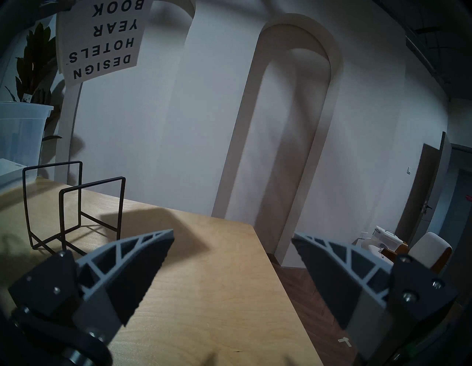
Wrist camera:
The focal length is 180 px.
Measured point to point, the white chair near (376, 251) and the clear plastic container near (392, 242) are 27.6 centimetres apart.
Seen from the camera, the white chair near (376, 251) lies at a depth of 150.0 centimetres.
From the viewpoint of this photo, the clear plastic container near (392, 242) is 157.4 centimetres away.
